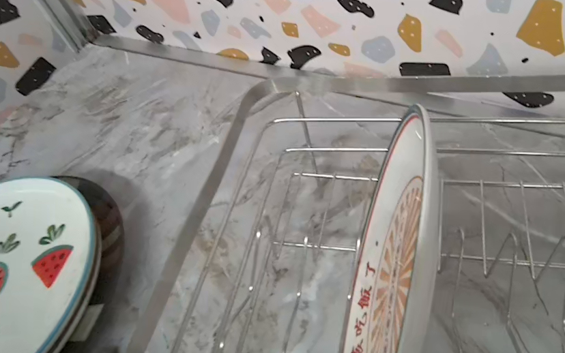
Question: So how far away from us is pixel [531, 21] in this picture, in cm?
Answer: 35.5 cm

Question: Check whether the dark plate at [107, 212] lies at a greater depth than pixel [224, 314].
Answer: yep

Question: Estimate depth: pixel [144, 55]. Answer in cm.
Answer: 62.6 cm

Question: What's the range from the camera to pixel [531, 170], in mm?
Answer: 366 mm

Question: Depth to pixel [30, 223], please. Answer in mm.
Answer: 455 mm

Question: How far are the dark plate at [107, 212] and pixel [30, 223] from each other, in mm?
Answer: 74 mm

